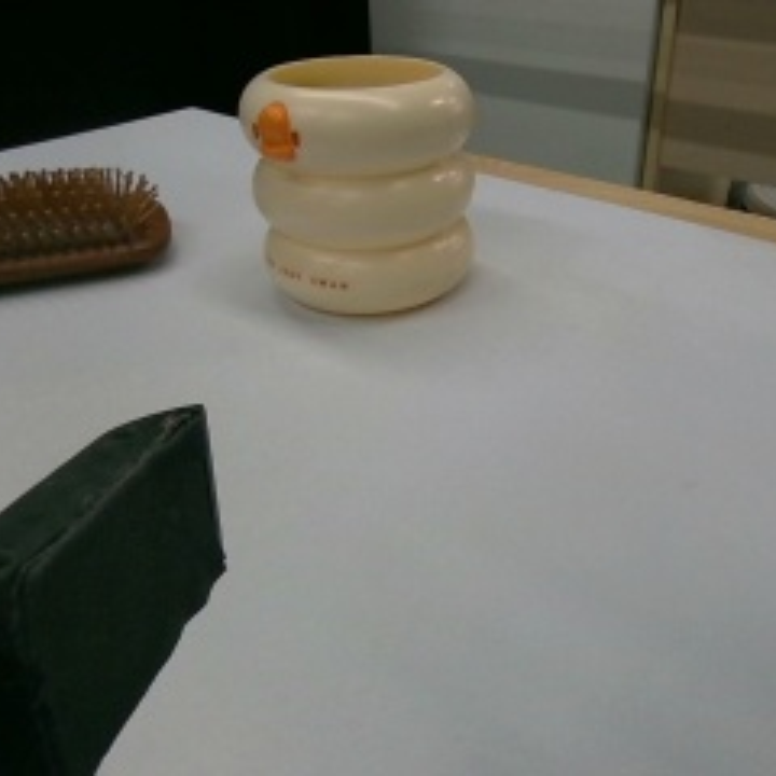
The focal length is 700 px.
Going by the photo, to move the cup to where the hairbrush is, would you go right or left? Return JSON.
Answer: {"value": "left"}
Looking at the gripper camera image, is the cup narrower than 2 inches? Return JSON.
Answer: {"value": false}
